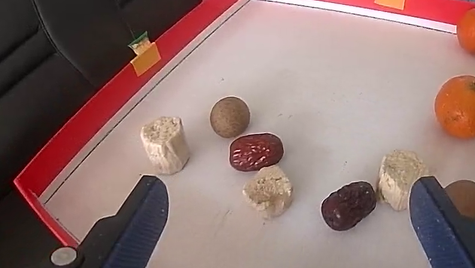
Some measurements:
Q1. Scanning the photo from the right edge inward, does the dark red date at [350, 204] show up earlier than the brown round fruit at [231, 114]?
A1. yes

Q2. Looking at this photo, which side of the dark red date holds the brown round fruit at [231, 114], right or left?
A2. left

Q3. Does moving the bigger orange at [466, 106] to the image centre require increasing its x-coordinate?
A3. no

